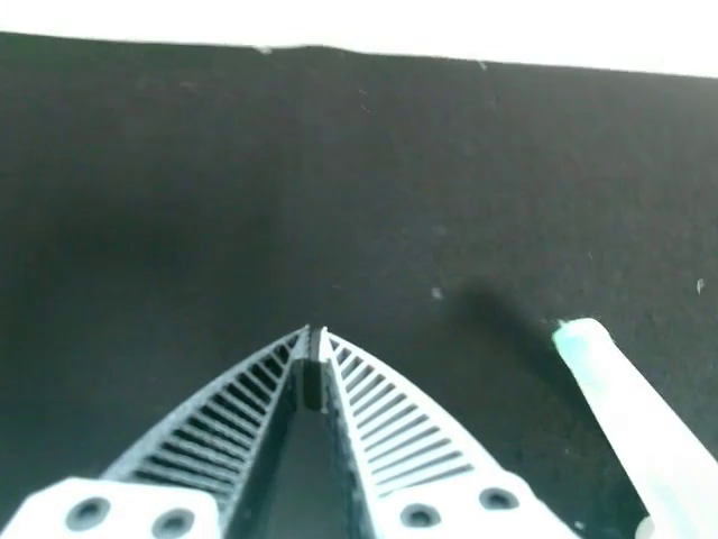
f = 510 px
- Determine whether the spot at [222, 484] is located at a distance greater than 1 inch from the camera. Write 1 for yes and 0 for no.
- 1
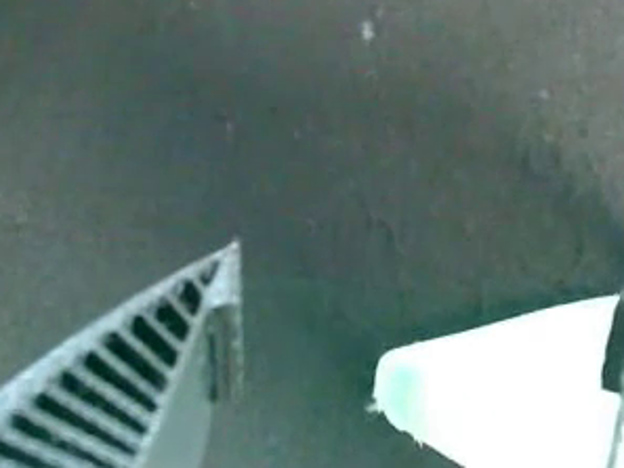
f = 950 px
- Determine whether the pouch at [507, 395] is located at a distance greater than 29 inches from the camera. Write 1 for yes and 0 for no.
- 0
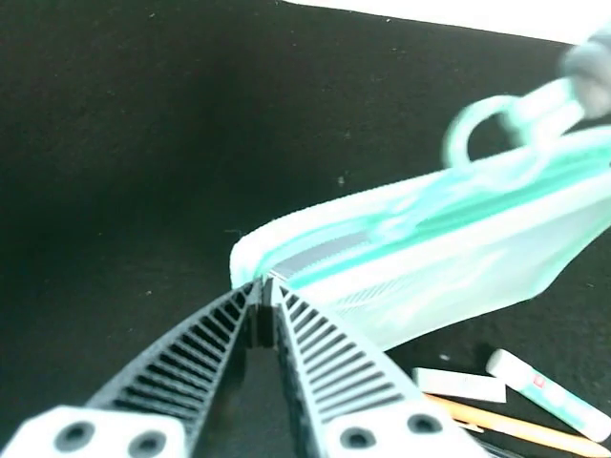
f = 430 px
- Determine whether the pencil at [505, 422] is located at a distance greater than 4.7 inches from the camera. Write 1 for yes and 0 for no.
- 1
